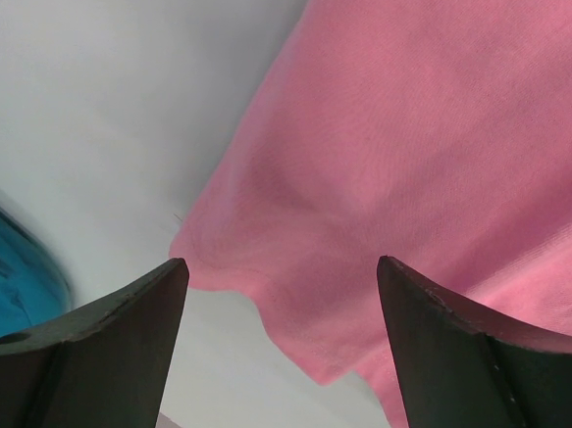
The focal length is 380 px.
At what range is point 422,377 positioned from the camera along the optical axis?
0.102 meters

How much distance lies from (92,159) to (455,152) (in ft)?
0.612

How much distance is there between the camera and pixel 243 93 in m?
0.160

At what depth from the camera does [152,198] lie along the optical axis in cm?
21.3

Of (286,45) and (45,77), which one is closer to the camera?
(286,45)

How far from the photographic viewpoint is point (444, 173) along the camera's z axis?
0.138 metres

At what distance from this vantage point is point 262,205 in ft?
0.535

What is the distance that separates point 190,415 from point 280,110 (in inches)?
12.42

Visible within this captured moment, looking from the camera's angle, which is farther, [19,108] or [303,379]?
[303,379]

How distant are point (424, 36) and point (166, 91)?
11.1 centimetres

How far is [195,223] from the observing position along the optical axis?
18.5 centimetres

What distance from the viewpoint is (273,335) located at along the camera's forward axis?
0.652 feet

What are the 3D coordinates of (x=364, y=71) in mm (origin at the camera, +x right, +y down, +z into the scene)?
(26, -48, 129)

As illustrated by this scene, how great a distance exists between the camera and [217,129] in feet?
0.571

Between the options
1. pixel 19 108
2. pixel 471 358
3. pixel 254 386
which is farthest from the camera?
pixel 254 386

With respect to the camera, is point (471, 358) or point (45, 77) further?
point (45, 77)

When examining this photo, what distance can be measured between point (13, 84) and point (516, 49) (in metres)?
0.236

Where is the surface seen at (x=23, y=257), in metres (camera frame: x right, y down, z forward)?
(-0.187, 0.031, 0.268)

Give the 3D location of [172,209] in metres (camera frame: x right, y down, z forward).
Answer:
(-0.063, -0.003, 0.212)

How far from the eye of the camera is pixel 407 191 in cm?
14.6

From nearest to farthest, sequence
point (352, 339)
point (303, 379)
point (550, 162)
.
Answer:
point (550, 162) → point (352, 339) → point (303, 379)

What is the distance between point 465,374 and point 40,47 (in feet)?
0.729

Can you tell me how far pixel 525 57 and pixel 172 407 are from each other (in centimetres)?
37.6
